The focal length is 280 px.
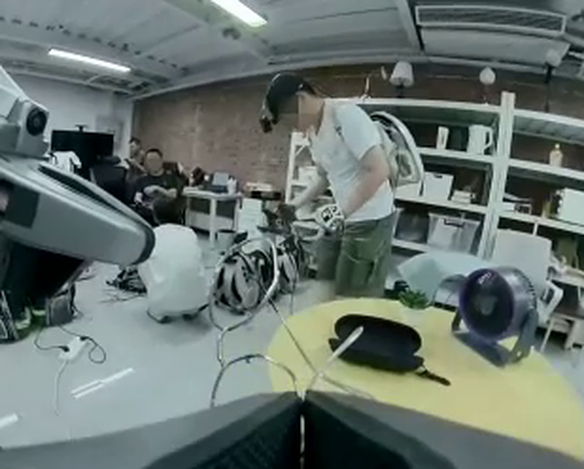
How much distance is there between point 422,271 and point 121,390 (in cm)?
178.2

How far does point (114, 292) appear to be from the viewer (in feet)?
6.992

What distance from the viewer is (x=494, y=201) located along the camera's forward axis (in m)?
1.997

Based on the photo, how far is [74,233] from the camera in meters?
0.125

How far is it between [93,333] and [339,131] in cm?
184.1

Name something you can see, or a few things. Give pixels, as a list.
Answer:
- glasses case (380,345)

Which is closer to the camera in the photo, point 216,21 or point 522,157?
point 522,157

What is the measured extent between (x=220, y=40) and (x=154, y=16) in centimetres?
95.0

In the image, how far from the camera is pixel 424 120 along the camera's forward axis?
264.0 centimetres

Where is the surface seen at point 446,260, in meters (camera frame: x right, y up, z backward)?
(0.977, -0.155, -1.653)

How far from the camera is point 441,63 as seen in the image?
259.0 cm

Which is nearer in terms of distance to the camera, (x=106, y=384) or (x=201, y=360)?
(x=106, y=384)

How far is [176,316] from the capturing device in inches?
76.13

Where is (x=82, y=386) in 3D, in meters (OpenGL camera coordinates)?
(-1.031, -0.727, -1.107)

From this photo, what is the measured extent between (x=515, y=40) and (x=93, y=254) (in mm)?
3141

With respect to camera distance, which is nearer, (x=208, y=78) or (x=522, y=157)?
(x=522, y=157)

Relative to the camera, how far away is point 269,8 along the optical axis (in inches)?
100.01

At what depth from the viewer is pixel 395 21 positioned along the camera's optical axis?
2.519 meters
